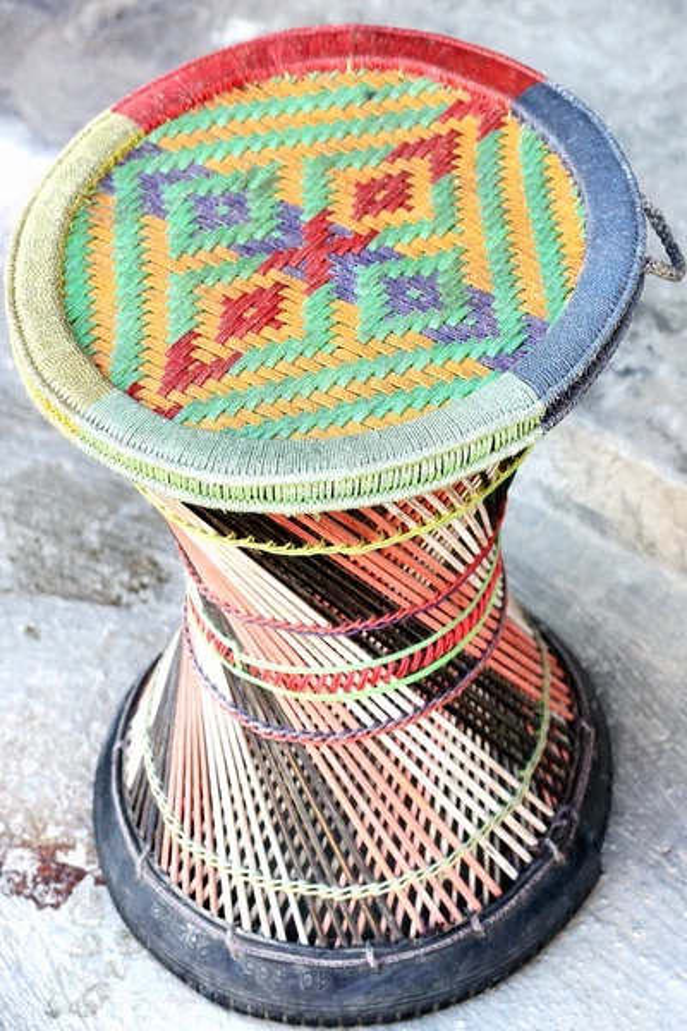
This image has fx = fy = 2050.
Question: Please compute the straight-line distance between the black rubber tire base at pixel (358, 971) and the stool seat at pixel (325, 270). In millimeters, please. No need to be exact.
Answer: 460 mm

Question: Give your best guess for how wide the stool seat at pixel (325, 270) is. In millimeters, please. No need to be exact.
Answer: 367 mm

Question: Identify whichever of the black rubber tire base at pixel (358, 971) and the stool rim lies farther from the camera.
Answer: the black rubber tire base

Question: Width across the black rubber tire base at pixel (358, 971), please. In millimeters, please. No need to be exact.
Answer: 304 mm

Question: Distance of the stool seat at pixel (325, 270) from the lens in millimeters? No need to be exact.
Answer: 1192 mm

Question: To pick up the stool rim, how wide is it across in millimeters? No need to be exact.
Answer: 351 mm

